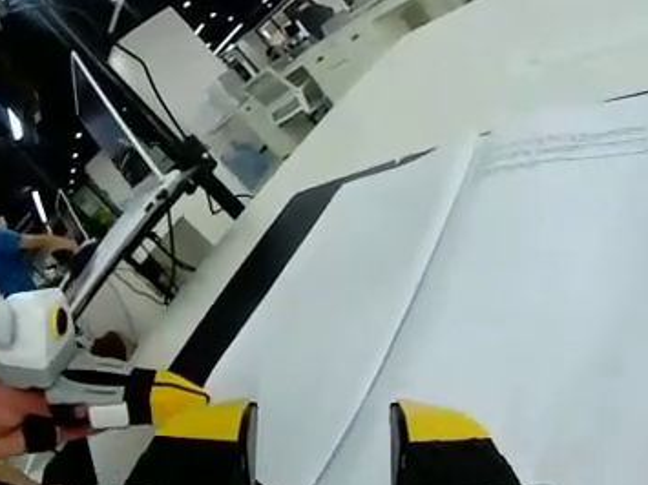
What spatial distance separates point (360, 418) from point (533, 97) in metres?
0.306

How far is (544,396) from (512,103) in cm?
28.9

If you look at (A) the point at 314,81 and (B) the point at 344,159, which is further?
(A) the point at 314,81

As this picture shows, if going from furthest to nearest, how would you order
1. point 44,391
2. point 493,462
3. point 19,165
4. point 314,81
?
1. point 314,81
2. point 19,165
3. point 44,391
4. point 493,462

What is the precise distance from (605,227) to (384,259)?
0.501ft

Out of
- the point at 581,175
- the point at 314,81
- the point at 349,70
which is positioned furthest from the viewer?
the point at 314,81

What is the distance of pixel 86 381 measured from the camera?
0.269 metres

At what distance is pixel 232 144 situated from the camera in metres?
4.146

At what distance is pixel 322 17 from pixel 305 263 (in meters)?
4.864

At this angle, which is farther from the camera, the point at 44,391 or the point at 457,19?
the point at 457,19

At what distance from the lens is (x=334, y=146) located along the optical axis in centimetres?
57.9

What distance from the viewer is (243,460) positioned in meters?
0.079

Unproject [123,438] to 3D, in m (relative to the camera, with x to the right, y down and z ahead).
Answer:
(-0.221, 0.218, 0.347)

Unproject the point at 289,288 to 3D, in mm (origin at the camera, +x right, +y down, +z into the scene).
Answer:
(-31, 41, 340)

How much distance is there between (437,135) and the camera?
37.4cm

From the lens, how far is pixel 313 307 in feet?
0.950

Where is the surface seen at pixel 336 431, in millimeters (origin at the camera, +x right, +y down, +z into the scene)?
(7, 96, 181)

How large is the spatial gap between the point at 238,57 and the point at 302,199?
544.5 cm

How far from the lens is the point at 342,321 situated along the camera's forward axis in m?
0.251

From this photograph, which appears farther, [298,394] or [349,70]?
[349,70]

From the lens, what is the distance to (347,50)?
8.120ft

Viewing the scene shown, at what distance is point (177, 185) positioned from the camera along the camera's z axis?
532 mm

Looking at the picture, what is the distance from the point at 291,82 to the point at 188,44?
2.142m
